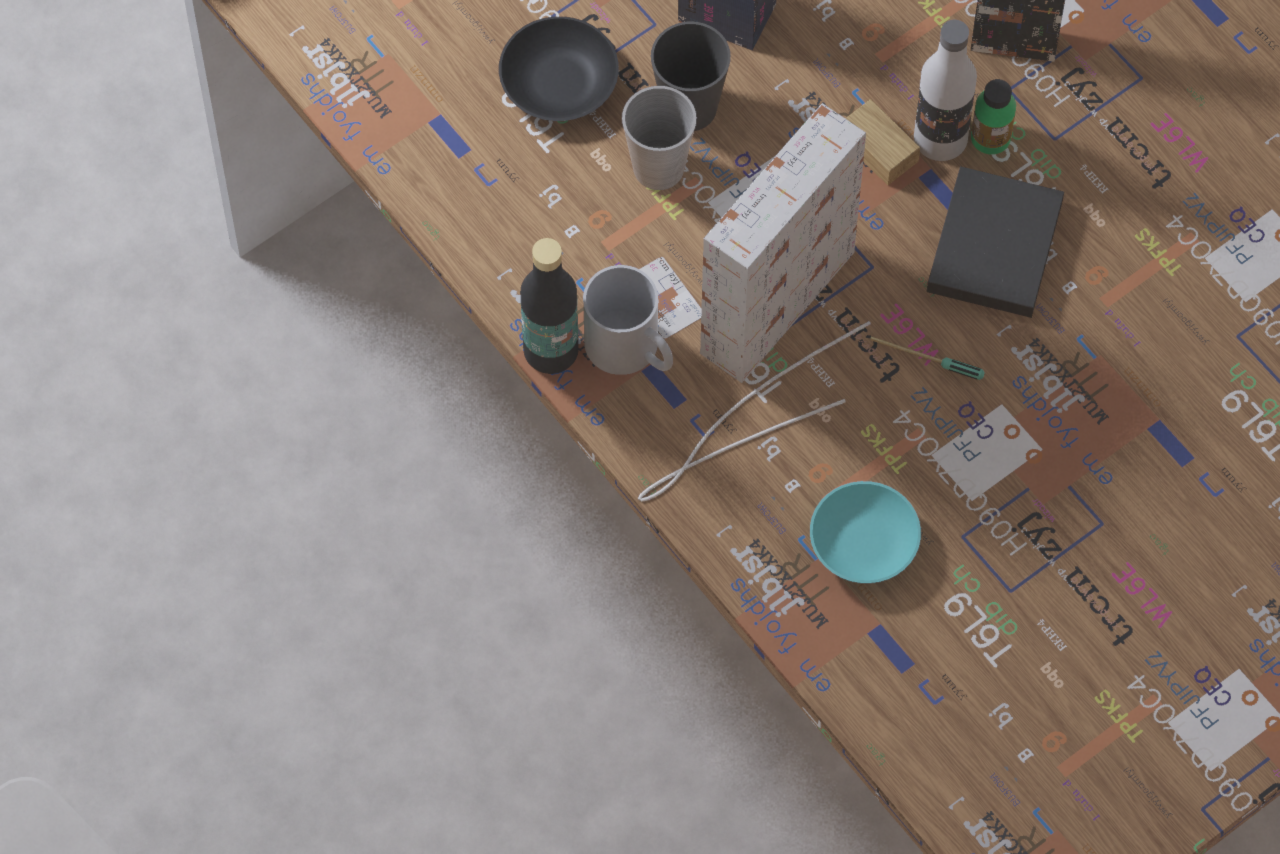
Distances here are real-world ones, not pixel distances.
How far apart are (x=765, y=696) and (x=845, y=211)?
833 mm

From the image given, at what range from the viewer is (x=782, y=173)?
4.383m

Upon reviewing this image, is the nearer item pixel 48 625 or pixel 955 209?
pixel 955 209

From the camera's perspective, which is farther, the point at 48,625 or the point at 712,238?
the point at 48,625

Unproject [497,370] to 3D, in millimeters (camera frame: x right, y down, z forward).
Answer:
(-179, -71, 5320)

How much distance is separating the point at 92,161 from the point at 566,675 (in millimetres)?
936

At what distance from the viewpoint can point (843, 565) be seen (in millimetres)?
4486

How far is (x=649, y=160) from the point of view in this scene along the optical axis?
4.605 meters

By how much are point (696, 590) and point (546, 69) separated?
0.771m

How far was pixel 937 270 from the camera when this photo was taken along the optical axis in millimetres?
4612

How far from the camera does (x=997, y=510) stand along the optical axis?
452.0 cm

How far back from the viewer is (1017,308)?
4.605 m

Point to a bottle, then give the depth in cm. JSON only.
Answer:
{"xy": [993, 118], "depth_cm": 463.3}

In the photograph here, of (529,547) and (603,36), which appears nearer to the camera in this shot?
(603,36)

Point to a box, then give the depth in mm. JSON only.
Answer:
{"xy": [781, 242], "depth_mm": 4383}

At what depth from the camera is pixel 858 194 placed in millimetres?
4521

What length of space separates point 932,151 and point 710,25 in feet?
0.955

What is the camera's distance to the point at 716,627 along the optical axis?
5.174 meters

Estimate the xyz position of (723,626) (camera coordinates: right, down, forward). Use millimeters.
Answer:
(102, 243, 5174)
